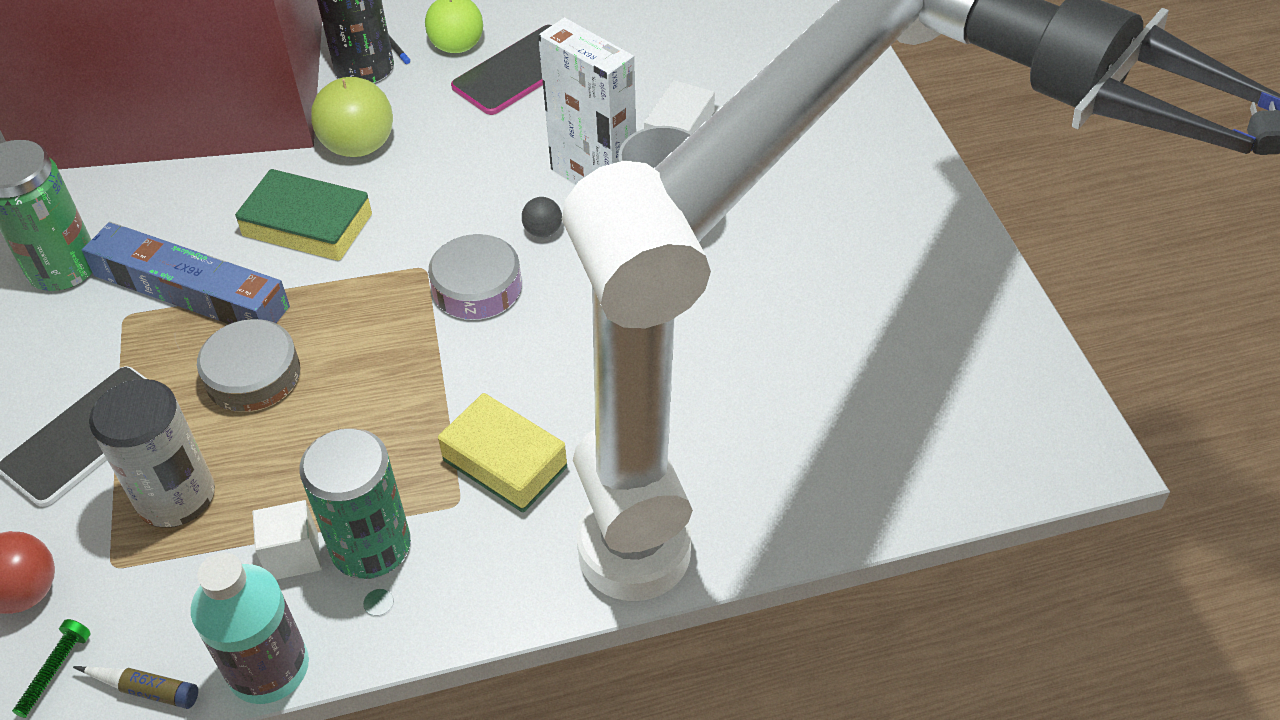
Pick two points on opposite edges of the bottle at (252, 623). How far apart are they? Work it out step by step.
Physical span ≈ 6.1 cm
Endpoints: (206, 647), (287, 606)
Apparent span = sqrt((287 - 206)^2 + (647 - 606)^2) = 91 px
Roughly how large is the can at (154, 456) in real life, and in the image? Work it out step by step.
Physical span ≈ 13.1 cm
Endpoints: (118, 384), (187, 522)
Apparent span = sqrt((187 - 118)^2 + (522 - 384)^2) = 154 px
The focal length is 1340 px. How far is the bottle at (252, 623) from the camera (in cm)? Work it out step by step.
Depth = focal length * physical span / apparent span = 1340 * 6.1 / 91 = 89.8 cm
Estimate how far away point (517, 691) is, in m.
1.834
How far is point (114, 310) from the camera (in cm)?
126.3
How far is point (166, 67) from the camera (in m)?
1.307
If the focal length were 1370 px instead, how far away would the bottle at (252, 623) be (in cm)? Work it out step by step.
Depth = focal length * physical span / apparent span = 1370 * 6.1 / 91 = 91.8 cm
